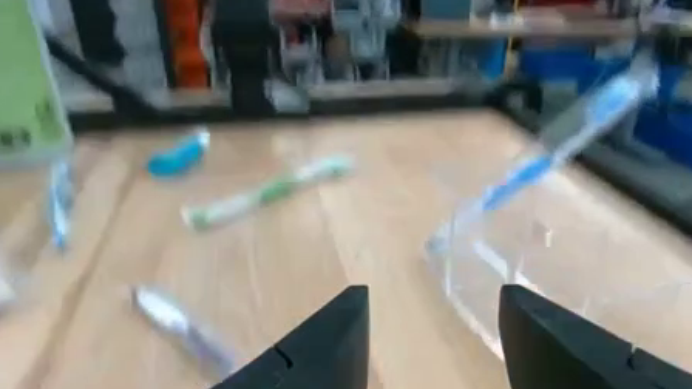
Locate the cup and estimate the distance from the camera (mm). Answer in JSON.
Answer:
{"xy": [538, 272], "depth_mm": 374}

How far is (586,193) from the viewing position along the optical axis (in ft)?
1.63

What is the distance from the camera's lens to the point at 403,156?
59.9cm

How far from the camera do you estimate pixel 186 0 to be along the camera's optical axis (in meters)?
2.46

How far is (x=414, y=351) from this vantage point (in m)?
0.30

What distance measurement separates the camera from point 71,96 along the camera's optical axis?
732 millimetres

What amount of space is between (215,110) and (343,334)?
0.67 metres

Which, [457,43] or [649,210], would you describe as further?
[457,43]

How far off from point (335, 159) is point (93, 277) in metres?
0.28

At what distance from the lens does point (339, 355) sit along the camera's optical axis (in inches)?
2.79

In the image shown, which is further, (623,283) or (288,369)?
(623,283)

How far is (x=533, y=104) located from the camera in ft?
2.57

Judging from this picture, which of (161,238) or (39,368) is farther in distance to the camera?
(161,238)

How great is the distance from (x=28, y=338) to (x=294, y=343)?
0.32 metres

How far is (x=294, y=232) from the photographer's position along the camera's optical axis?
17.41 inches

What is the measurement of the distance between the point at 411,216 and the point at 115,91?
17.57 inches

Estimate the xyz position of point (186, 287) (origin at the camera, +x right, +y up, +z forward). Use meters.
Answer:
(-0.116, -0.068, 0.371)

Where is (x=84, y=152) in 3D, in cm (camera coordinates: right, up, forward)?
(-31.4, 5.0, 63.1)
